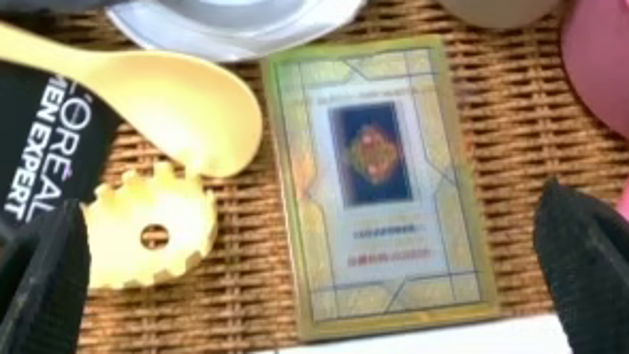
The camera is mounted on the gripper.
point x=192, y=212 observed depth: 22.7 cm.
depth to point x=199, y=158: 23.7 cm.
point x=288, y=156 z-depth: 24.8 cm.
distance from point x=199, y=158 to point x=192, y=212: 2.0 cm.
larger camera distance point x=9, y=146 or point x=591, y=352: Point x=9, y=146.
point x=517, y=212 depth from viewpoint: 24.6 cm.
camera-to-point x=514, y=303 distance: 23.4 cm.
